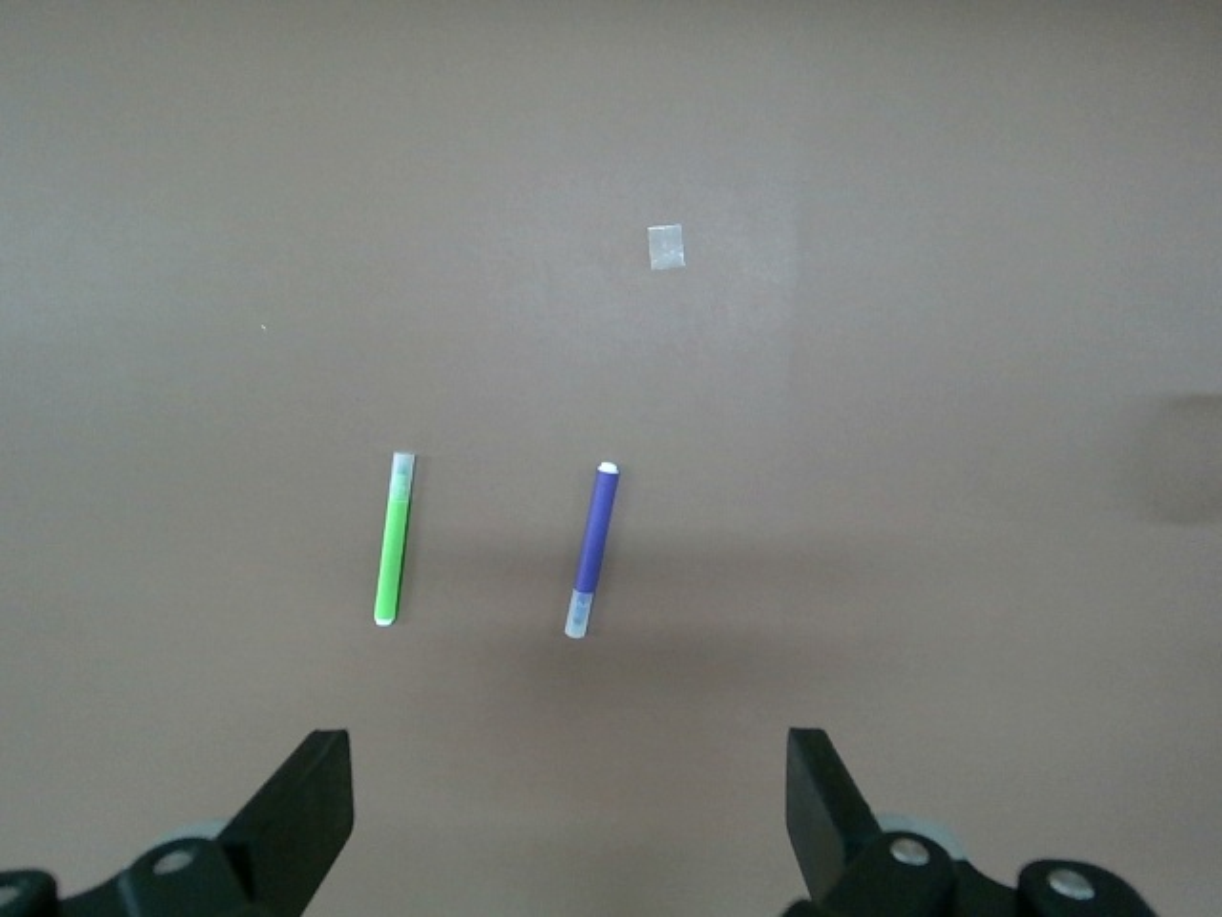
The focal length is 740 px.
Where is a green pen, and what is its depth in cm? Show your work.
Pixel: (405, 463)
Edges: (383, 626), (405, 453)
Size in pixels = √((405 - 383)² + (626 - 453)²) = 174 px
Actual size ≈ 13.3 cm
Depth = focal length · actual size / size in pixels = 740 · 13.3 / 174 = 56.6 cm
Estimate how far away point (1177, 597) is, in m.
0.53
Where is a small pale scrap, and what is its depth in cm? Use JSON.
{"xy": [663, 237], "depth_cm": 52.4}
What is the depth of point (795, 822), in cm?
14.1
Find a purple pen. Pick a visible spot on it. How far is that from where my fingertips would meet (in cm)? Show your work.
Where the fingertips would meet: pixel (570, 746), depth ≈ 16.4 cm
Purple pen: pixel (608, 472), depth ≈ 53.6 cm
Ahead = object depth - fingertip depth = 53.6 - 16.4 = 37.2 cm
Right of the fingertips ≈ 0.4 cm
Down from the fingertips ≈ -5.8 cm
Total distance = √(ahead² + right² + down²) = √(37.2² + 0.4² + (-5.8)²) = 37.7 cm
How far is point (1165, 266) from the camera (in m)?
0.50
